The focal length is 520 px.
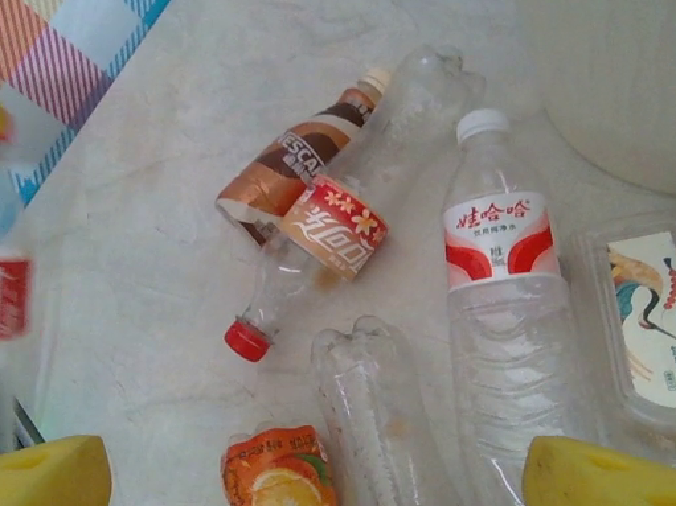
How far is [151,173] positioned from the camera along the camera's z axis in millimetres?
521

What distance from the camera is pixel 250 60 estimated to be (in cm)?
52.4

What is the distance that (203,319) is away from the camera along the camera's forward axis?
0.415 metres

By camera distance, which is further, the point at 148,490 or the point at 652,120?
the point at 148,490

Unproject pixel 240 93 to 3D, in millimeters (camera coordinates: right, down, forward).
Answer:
(-96, -157, 510)

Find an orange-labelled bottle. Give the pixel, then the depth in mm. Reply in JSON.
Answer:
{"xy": [335, 227], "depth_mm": 326}

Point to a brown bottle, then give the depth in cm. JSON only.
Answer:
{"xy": [295, 161], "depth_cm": 36.3}

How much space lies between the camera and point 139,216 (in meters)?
0.504

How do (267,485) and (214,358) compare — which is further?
(214,358)

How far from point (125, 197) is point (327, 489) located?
37.4 cm

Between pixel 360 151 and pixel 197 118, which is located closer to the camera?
pixel 360 151

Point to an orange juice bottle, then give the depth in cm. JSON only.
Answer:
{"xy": [282, 505], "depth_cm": 26.8}

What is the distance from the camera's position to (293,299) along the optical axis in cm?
34.8

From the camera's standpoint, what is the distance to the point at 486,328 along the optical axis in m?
0.260

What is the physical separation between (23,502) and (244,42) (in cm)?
54.0

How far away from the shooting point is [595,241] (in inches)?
10.04

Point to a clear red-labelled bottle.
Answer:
(388, 452)

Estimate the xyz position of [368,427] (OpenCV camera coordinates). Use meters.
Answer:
(0.016, 0.091, 0.270)

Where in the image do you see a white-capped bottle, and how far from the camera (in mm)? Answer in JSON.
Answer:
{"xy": [500, 293], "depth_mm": 259}

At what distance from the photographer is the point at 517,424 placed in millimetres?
240

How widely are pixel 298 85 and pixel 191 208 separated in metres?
0.149

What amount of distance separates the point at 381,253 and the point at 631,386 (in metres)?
0.181
